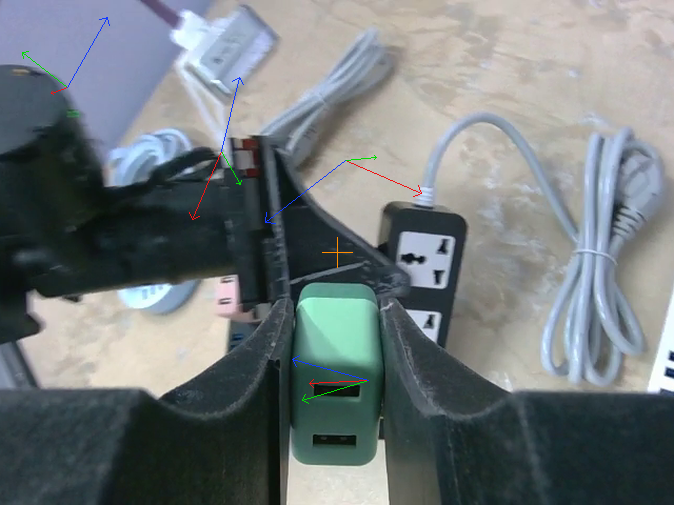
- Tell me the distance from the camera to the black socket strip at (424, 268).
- Maybe 11.0 inches.
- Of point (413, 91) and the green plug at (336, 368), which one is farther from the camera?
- I'd go with point (413, 91).
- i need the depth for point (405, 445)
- Around 2.9 inches.
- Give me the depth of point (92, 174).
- Its depth is about 8.0 inches.
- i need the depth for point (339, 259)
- 10.3 inches, roughly.
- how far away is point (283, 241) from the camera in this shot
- About 9.4 inches.
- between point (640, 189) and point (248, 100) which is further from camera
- I'd go with point (248, 100).
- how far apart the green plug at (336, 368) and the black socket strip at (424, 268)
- Approximately 6.8 inches.
